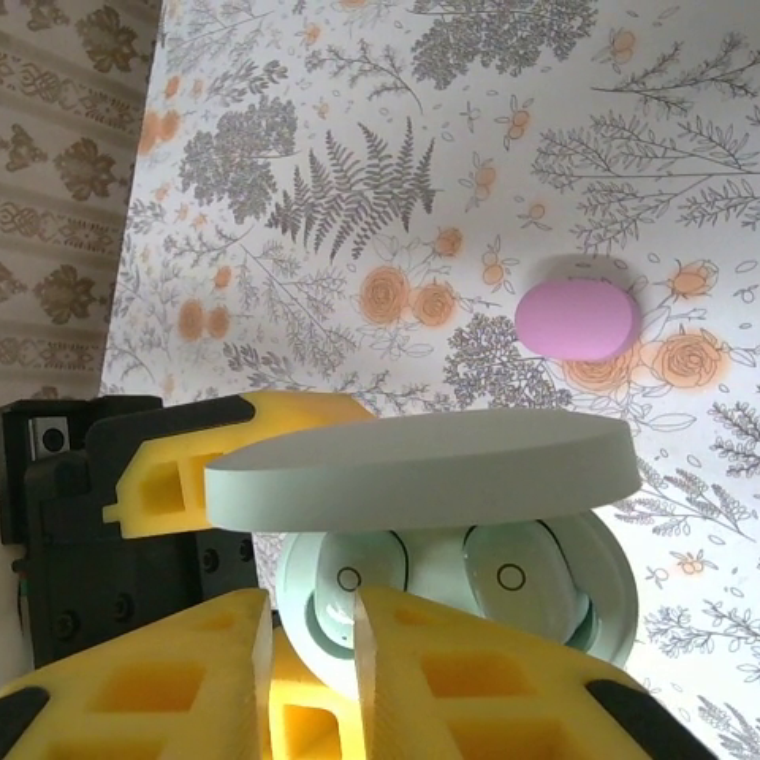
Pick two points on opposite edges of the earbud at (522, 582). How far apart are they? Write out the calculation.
Physical size ~ 1.5 cm
Opposite edges: (480, 607), (564, 560)
Apparent size = sqrt((564 - 480)**2 + (607 - 560)**2) = 96 px
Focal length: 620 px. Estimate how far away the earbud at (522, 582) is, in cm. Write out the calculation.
Distance from the camera = focal length * physical size / apparent size = 620 * 1.5 / 96 = 9.7 cm
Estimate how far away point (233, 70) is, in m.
0.548
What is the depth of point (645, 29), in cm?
31.7
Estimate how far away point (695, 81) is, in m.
0.300
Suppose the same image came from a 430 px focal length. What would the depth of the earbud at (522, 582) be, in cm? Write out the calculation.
Distance from the camera = focal length * physical size / apparent size = 430 * 1.5 / 96 = 6.7 cm
